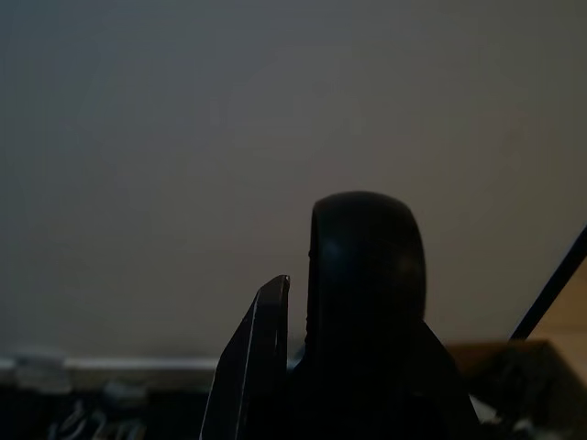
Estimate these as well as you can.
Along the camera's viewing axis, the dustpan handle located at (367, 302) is 65 mm out.
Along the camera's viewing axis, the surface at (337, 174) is 446 mm out.
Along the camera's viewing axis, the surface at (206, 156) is 431 mm out.
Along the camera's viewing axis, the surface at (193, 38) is 358 mm out.
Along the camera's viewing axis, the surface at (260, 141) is 421 mm out.
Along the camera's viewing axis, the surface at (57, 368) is 652 mm out.
